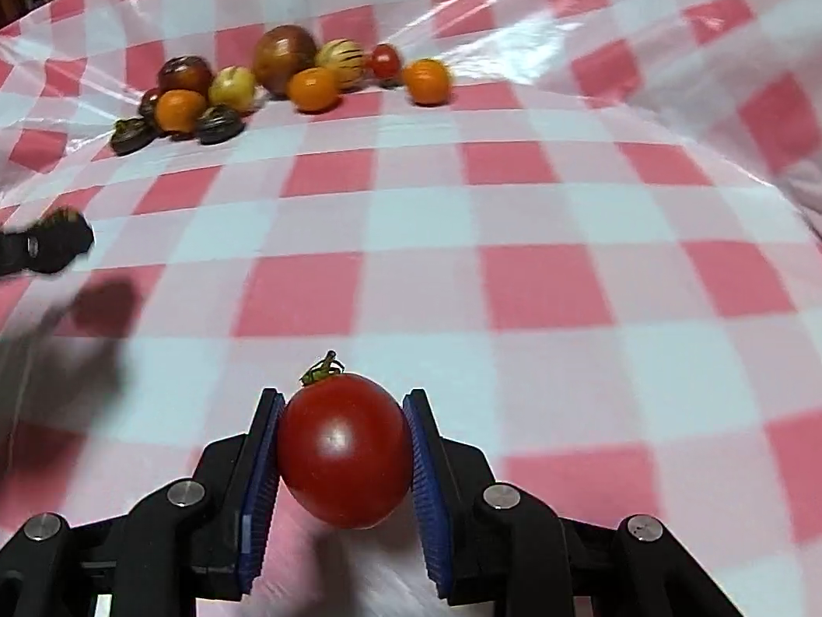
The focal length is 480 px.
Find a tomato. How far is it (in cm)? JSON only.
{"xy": [341, 439], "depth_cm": 9.9}
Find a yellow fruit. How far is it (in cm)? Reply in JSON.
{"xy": [341, 56], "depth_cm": 38.5}
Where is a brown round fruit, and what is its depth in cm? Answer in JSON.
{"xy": [182, 74], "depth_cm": 39.9}
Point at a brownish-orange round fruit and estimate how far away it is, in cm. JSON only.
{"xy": [285, 49], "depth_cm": 38.8}
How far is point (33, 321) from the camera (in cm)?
25.2
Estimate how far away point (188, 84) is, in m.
0.402
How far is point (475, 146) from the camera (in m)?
0.306
